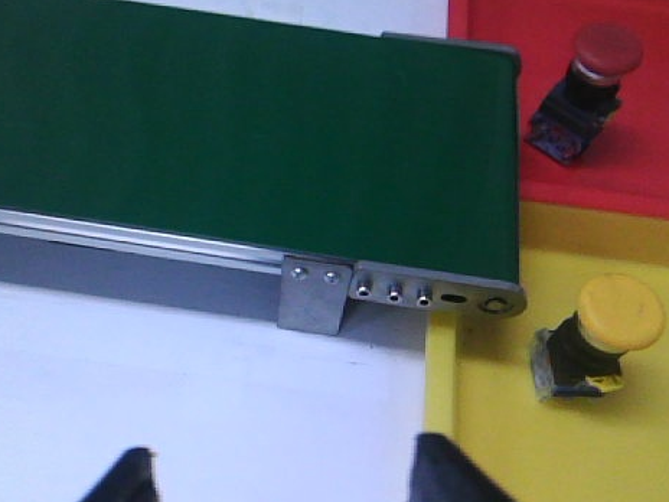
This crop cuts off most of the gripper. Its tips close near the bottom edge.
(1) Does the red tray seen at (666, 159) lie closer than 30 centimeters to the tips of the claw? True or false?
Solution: False.
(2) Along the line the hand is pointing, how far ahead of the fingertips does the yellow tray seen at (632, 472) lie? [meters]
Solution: 0.204 meters.
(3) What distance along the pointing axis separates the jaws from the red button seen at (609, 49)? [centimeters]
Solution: 31.6 centimeters.
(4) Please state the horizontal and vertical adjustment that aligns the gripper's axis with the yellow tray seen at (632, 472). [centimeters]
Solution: Right by 17.1 centimeters and down by 13.2 centimeters.
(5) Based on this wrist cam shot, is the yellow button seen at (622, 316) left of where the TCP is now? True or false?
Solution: False.
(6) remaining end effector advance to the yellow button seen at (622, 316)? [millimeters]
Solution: 193 millimeters.
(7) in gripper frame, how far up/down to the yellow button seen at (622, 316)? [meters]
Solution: Down by 0.045 meters.
